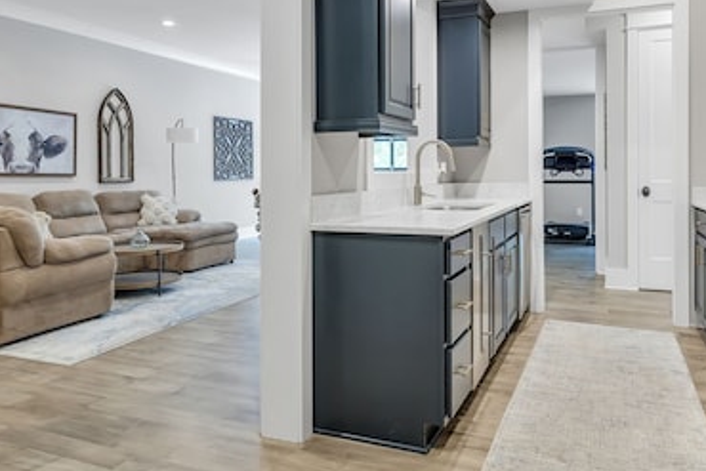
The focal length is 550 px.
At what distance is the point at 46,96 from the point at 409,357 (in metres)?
5.94

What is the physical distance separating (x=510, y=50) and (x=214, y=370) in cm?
323

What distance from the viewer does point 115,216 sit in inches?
272

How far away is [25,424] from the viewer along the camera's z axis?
2700 mm

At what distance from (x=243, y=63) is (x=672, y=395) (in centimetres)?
773

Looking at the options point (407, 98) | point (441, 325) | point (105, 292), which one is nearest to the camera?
point (441, 325)

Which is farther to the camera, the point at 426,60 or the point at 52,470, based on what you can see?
the point at 426,60

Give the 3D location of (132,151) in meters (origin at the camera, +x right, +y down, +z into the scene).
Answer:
(-2.87, -1.15, 7.55)

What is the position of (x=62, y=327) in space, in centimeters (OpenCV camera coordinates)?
(-204, 63, 426)

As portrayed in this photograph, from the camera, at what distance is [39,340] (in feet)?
13.1

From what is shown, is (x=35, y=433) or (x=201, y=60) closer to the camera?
(x=35, y=433)

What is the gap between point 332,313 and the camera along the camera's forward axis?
2383mm

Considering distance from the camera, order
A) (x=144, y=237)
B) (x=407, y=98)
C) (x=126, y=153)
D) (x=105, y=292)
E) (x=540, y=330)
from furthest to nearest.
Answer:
1. (x=126, y=153)
2. (x=144, y=237)
3. (x=105, y=292)
4. (x=540, y=330)
5. (x=407, y=98)

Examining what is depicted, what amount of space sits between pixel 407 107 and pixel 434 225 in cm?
68

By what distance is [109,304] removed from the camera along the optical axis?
4598mm

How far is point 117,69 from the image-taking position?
7216 mm

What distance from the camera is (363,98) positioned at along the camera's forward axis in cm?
229

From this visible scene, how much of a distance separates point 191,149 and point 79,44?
219cm

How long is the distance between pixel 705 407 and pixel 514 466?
113cm

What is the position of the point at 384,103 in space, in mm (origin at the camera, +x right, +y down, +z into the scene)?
(144, -572, 2315)

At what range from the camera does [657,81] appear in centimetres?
477

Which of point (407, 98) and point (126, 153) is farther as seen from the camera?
point (126, 153)

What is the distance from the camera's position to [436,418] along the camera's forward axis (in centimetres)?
224
